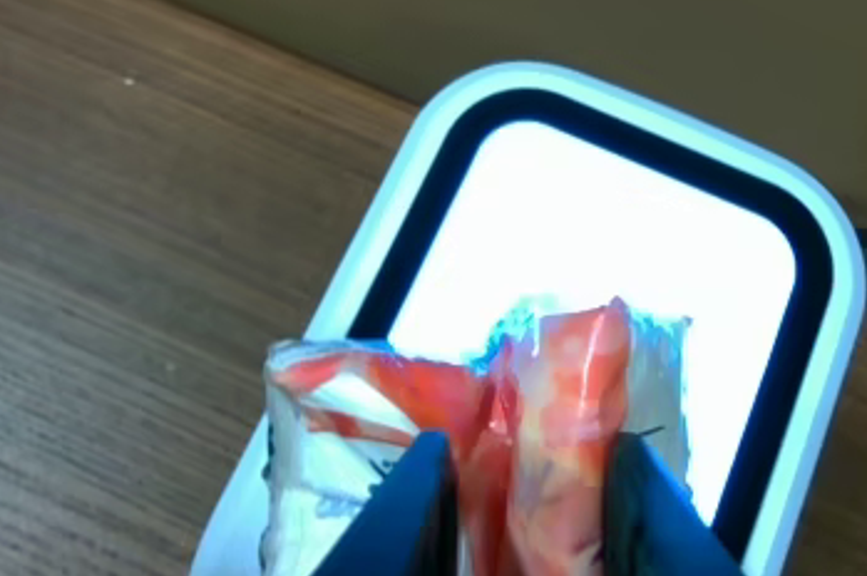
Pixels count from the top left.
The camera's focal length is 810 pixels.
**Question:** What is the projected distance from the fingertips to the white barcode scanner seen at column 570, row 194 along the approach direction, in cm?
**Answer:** around 6.0 centimetres

